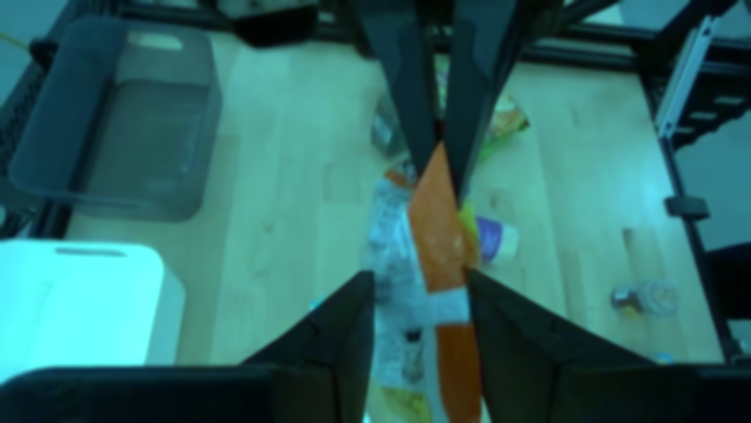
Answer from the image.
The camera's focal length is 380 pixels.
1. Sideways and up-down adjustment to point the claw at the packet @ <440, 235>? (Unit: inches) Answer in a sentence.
Correction is 0.3 in right and 0.6 in up.
